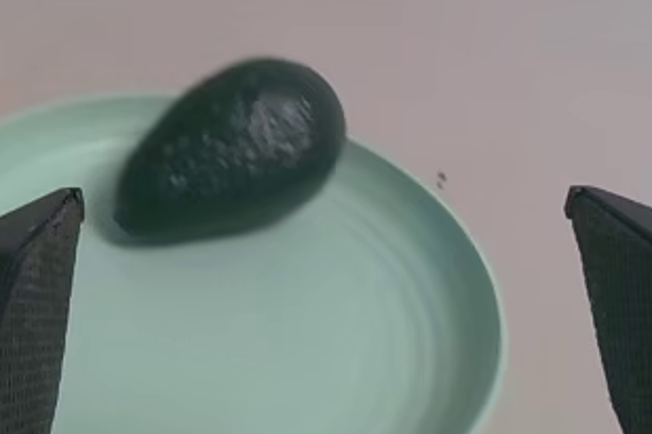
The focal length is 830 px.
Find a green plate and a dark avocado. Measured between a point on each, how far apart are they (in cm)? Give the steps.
Green plate: pixel (311, 401), depth ≈ 24.0 cm
Dark avocado: pixel (224, 146), depth ≈ 25.8 cm
Difference in the image plane ≈ 7.8 cm
Depth difference = 25.8 − 24.0 = 1.8 cm
Straight-line distance = √(difference in the image plane² + depth difference²) = √(7.8² + 1.8²) = 8.0 cm
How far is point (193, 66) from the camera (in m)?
0.376
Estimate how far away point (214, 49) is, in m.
0.391
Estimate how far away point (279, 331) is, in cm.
26.0
